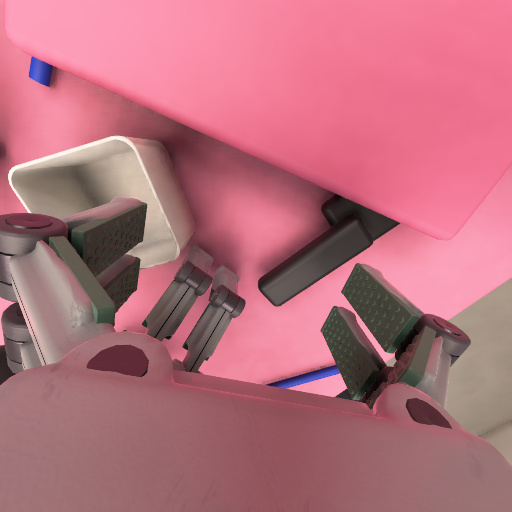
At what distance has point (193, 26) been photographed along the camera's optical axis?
11.7 centimetres

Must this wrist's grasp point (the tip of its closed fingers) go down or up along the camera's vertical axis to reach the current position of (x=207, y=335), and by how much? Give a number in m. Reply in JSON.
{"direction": "down", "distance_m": 0.041}

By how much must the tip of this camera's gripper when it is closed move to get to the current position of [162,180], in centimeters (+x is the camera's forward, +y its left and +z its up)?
(1.6, 5.3, 5.8)

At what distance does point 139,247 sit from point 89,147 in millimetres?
90

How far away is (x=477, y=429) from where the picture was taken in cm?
167.7

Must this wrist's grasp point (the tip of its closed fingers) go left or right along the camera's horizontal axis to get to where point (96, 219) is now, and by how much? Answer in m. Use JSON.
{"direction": "left", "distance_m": 0.049}

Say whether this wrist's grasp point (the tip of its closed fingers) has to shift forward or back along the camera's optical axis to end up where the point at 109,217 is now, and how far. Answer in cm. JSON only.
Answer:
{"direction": "back", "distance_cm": 4.6}

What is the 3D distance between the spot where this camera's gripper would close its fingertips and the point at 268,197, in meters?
0.085

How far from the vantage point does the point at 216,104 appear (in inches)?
5.12

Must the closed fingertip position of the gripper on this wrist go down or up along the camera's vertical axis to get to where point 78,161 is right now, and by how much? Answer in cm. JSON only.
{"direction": "up", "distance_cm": 7.4}

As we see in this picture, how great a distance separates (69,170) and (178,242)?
0.102 m

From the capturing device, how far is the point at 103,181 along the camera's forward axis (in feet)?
0.579

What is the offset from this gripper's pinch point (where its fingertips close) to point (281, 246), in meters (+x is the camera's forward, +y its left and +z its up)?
(0.078, -0.028, 0.020)

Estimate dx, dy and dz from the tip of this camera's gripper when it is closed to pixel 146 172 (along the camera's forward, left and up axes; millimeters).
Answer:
(-3, 55, 57)

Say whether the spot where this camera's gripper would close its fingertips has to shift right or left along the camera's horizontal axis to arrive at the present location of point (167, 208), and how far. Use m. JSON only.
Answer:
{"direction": "left", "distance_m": 0.049}

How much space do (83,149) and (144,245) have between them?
88 millimetres

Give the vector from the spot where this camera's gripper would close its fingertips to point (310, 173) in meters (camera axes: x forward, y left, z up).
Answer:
(0.017, -0.040, 0.063)

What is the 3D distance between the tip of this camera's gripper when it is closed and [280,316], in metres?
0.126

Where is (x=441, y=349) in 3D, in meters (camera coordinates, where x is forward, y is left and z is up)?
(0.078, -0.063, -0.032)

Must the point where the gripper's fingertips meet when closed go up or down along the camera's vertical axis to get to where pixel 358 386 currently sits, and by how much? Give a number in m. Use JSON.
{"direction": "down", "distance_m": 0.048}
